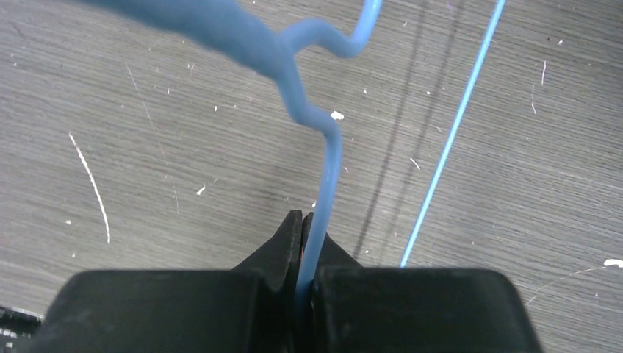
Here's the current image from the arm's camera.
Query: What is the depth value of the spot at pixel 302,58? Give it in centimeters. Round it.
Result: Maybe 22 centimeters.
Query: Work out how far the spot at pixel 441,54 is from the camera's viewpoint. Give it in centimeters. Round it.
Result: Maybe 22 centimeters.
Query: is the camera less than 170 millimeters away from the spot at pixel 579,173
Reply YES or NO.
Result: NO.
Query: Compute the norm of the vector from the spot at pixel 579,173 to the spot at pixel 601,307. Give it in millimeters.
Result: I'd say 98 millimeters.
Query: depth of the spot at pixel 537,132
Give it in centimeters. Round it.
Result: About 23 centimeters from the camera.
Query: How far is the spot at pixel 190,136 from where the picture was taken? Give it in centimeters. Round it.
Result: Roughly 22 centimeters from the viewpoint.
